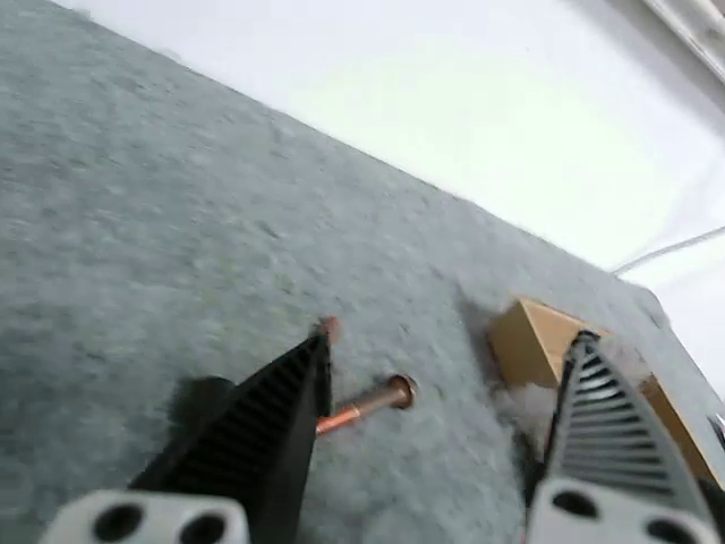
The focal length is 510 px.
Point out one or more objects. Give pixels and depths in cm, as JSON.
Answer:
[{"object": "cardboard box", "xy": [530, 340], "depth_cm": 36.2}]

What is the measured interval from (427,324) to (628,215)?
0.429 metres

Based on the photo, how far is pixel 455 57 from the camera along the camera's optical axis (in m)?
0.463

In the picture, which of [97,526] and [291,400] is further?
[291,400]

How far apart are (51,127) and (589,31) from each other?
1.469 feet

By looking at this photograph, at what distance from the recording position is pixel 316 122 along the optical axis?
18.88 inches

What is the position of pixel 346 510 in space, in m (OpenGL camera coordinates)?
(-0.007, -0.106, -0.231)

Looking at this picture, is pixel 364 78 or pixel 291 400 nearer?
pixel 291 400

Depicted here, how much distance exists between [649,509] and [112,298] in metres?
0.226

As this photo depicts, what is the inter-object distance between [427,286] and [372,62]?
0.206 m

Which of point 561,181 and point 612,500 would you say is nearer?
point 612,500

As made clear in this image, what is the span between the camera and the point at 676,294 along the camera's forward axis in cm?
80.4

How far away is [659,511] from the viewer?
0.070m

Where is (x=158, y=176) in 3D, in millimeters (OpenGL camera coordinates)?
(-122, 59, -307)

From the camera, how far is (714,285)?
31.73 inches

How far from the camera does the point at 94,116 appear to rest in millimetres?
311

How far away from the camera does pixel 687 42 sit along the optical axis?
0.495 metres

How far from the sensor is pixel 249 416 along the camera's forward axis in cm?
10.0
